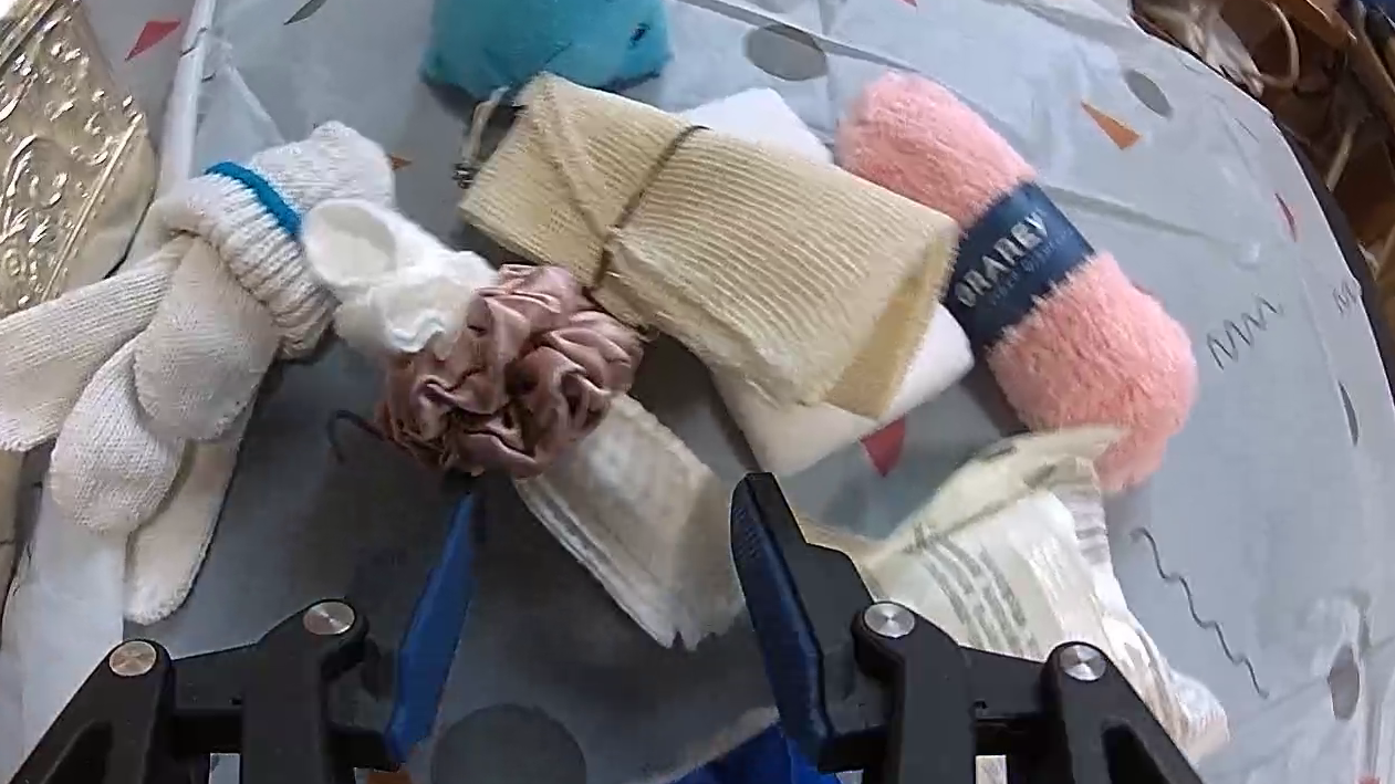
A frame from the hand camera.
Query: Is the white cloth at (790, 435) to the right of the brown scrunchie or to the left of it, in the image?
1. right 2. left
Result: 1. right
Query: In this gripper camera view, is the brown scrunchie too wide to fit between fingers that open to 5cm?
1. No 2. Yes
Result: 1. No
